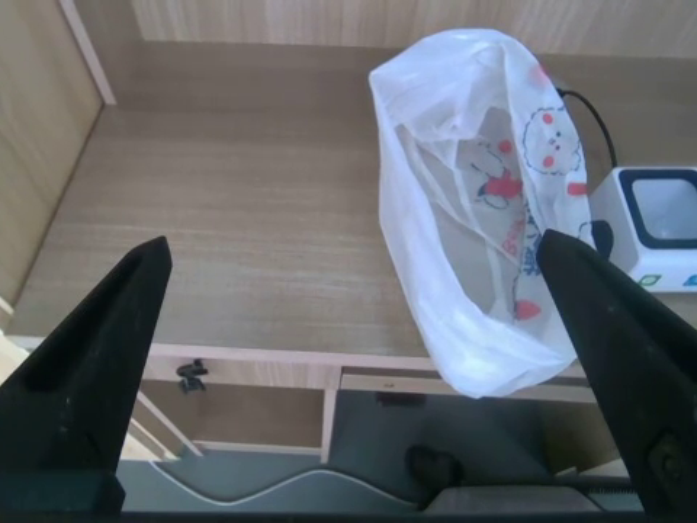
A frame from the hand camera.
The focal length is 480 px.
Q1. Depth comparison between the bag at (481, 218) and the point at (225, 84): which is farther?
A1. The point at (225, 84).

Q2. Depth comparison between the point at (456, 468) and the point at (272, 180): which is farther?
A2. The point at (456, 468).

Q3. What's the distance from my viewpoint to the scanner at (671, 225)? A rough figure will do.
A3. 0.47 m.

